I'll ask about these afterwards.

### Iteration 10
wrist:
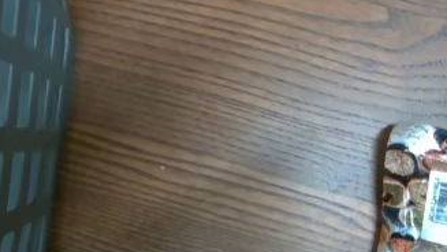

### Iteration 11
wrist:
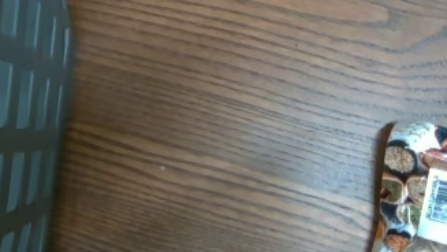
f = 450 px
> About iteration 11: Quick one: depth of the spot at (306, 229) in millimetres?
286
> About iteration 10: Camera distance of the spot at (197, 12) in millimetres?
298
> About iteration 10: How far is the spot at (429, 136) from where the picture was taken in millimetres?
264
